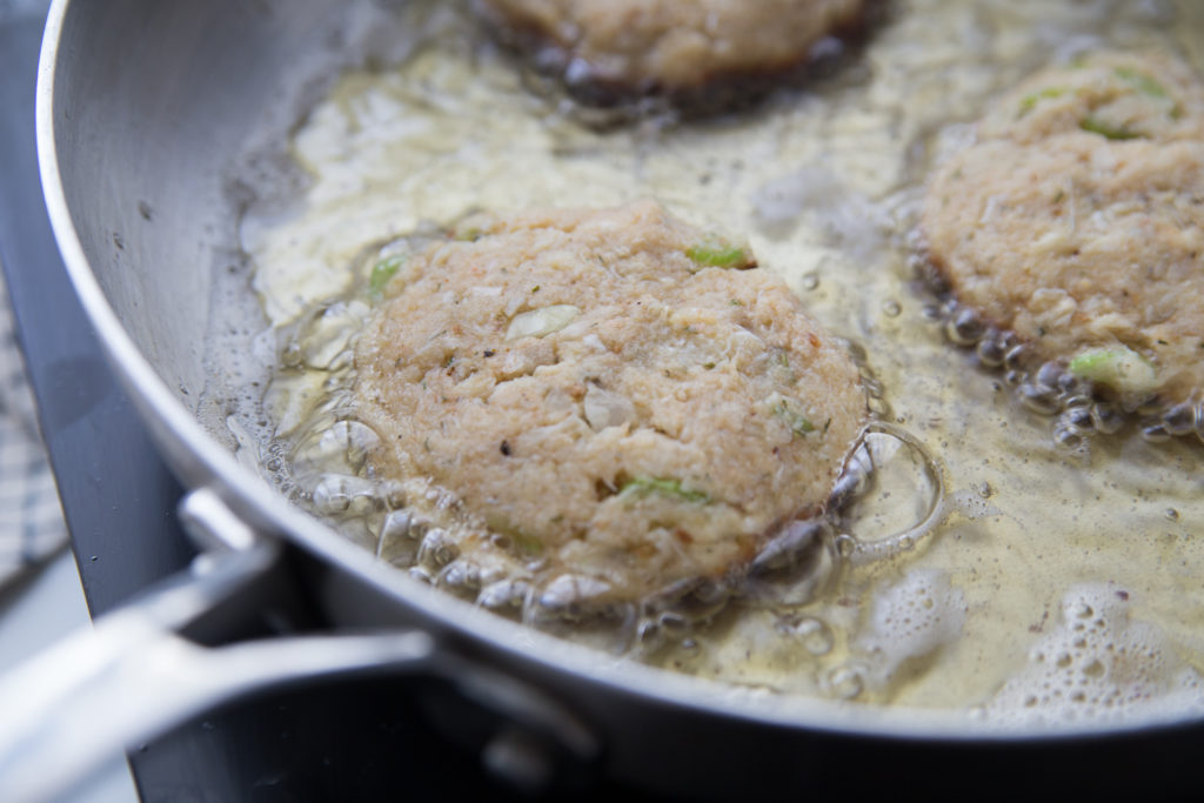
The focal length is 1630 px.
(1) Width of the crab cake at x=604, y=400 please. Answer in a sentence.
Solution: That'd be about 7.8 centimeters.
(2) Sanity check: how long is the green onion piece in patty at x=662, y=489 really? Tell me briefly.
Solution: Maybe 1.3 centimeters.
(3) Where along the depth axis is the green onion piece in patty at x=662, y=489, counting from the camera? Tell me briefly.
Solution: 24.0 centimeters or so.
(4) How far does the crab cake at x=604, y=400 lie from the point of view of this shot? Tell me briefly.
Solution: Depth: 24.9 centimeters.
